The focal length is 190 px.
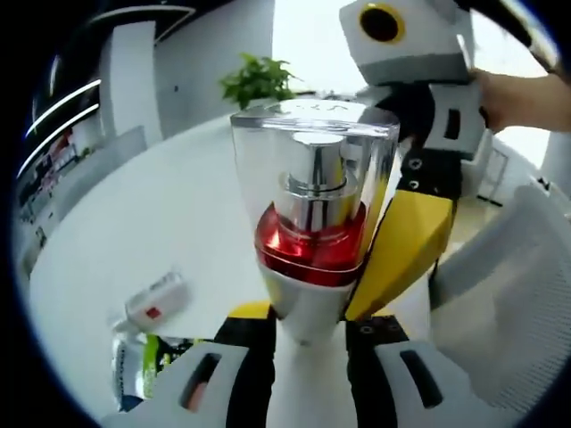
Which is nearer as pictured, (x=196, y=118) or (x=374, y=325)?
(x=374, y=325)

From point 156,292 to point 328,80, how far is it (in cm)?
223.1

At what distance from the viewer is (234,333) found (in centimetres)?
6.8

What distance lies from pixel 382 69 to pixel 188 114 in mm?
3030

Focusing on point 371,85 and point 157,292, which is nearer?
point 371,85

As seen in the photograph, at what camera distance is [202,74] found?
1706mm

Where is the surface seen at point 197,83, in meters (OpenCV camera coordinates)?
(-1.454, -1.866, 1.788)

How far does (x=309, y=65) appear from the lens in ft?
5.125

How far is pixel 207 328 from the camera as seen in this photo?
0.465 feet

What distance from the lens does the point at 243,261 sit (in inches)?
8.19

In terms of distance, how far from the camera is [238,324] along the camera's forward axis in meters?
0.076

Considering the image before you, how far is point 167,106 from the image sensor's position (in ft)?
6.515

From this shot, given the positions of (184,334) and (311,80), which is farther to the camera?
(311,80)

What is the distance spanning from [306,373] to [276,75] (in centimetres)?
93.9

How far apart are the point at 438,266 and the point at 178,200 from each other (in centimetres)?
44.0

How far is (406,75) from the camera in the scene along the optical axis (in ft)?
0.254

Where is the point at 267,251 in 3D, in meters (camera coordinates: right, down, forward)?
(-0.012, 0.011, 0.062)
